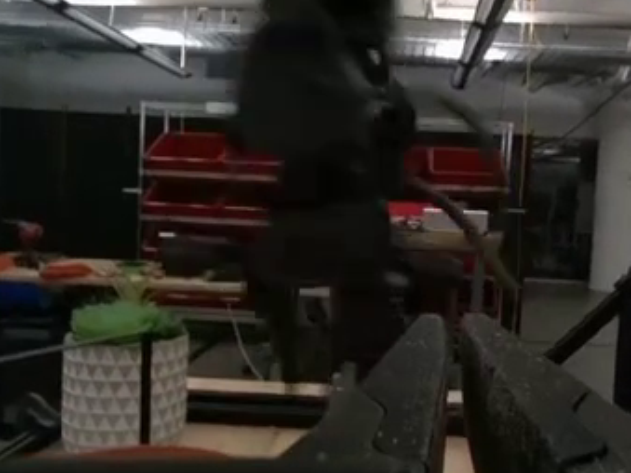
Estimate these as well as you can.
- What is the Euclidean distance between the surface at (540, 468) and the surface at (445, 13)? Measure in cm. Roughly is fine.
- Straight line: 466 cm.
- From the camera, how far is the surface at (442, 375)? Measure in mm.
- I'd estimate 78 mm.
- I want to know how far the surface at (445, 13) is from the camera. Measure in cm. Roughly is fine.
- About 432 cm from the camera.
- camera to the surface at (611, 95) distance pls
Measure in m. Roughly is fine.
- I'd estimate 4.48 m.
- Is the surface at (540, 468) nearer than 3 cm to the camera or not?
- no
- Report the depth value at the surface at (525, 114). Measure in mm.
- I'd estimate 4632 mm.
